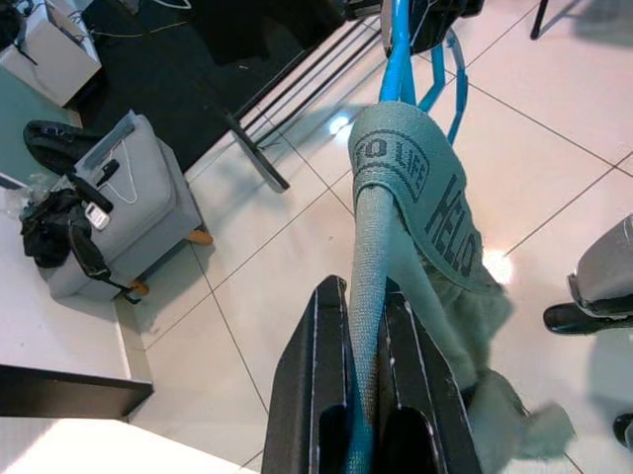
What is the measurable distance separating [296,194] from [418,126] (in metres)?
1.180

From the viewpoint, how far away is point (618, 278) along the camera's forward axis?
488mm

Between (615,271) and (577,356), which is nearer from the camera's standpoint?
(615,271)

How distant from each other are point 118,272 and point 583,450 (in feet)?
3.911

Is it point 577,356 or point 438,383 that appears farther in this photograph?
point 577,356

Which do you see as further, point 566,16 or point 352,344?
point 566,16

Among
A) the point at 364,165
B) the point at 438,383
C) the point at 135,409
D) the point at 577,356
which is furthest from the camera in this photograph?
the point at 135,409

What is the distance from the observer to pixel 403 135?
11.0 cm

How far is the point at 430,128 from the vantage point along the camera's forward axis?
117mm

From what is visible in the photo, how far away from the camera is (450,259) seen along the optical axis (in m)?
0.151

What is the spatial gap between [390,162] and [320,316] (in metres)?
0.046

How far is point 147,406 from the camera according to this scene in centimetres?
116.9

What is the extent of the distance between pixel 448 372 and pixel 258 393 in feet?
3.513

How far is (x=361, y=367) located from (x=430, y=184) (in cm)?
6.7

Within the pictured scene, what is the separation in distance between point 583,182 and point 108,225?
1.220 meters

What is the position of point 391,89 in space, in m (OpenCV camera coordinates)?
(0.026, -0.054, 0.145)

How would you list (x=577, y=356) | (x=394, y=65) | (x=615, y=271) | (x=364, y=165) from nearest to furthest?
(x=364, y=165), (x=394, y=65), (x=615, y=271), (x=577, y=356)

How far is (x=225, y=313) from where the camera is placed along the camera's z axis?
1.198 metres

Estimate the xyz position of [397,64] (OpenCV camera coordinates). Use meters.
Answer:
(0.029, -0.063, 0.147)

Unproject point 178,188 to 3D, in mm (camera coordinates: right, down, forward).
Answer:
(-427, -145, 1206)

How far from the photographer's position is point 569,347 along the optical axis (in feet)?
2.734

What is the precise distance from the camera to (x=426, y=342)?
7.7 centimetres

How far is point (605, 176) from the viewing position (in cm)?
92.4
